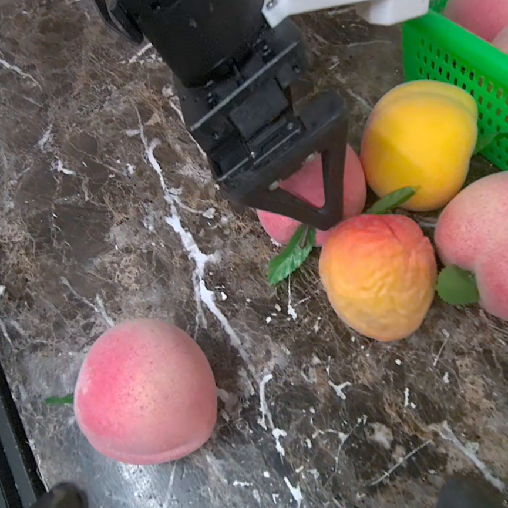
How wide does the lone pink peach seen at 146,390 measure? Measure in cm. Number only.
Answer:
7.5
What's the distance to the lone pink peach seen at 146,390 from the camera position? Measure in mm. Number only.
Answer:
200
